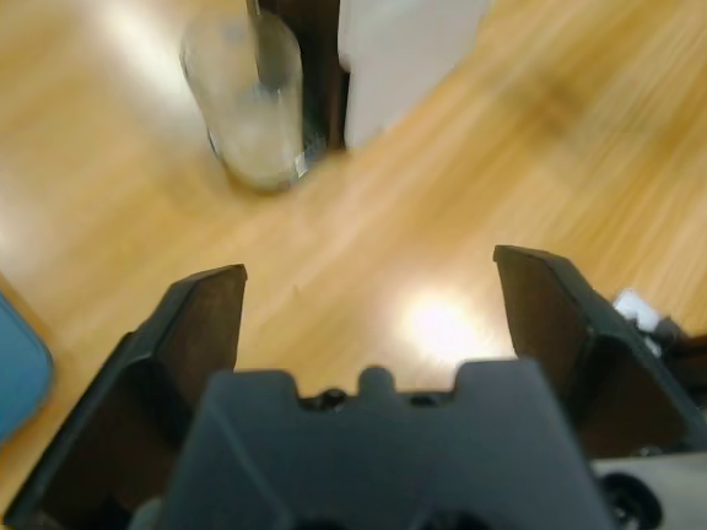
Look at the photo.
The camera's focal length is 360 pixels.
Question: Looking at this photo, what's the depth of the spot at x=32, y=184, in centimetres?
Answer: Around 31.0 centimetres

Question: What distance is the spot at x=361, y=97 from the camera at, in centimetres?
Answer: Around 29.2 centimetres

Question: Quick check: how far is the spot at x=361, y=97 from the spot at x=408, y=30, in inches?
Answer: Around 2.1 inches

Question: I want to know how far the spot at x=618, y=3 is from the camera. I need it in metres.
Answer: Around 0.476 metres

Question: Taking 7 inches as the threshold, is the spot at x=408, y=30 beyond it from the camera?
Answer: Yes

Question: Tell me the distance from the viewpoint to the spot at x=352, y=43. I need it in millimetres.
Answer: Around 239 millimetres

